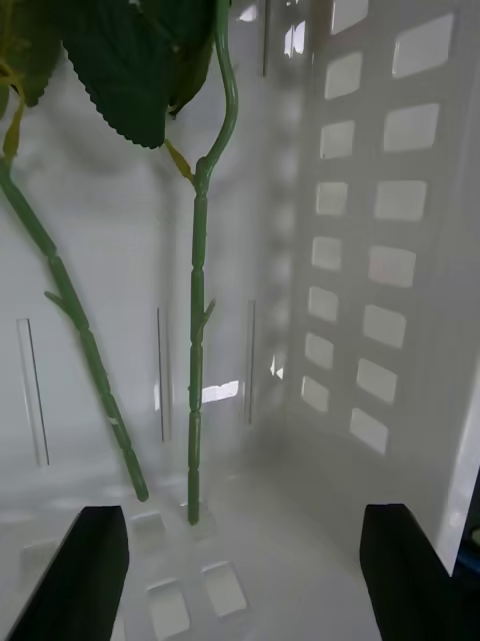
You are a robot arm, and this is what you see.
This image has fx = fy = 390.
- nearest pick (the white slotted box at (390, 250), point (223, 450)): white slotted box at (390, 250)
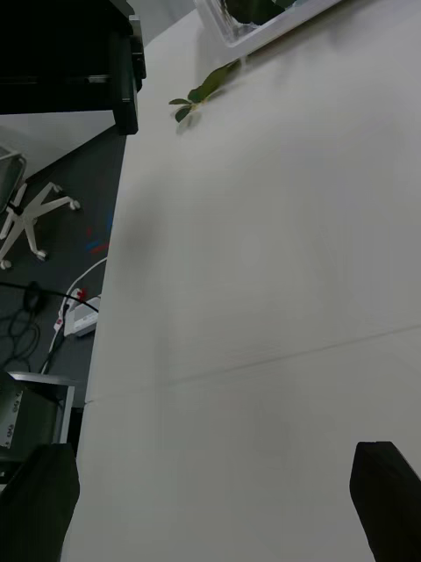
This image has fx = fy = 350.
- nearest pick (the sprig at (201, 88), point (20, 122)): sprig at (201, 88)
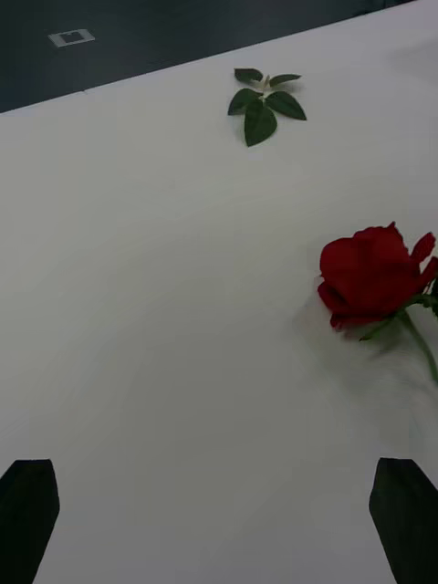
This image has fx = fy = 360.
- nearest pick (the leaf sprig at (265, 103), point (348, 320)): point (348, 320)
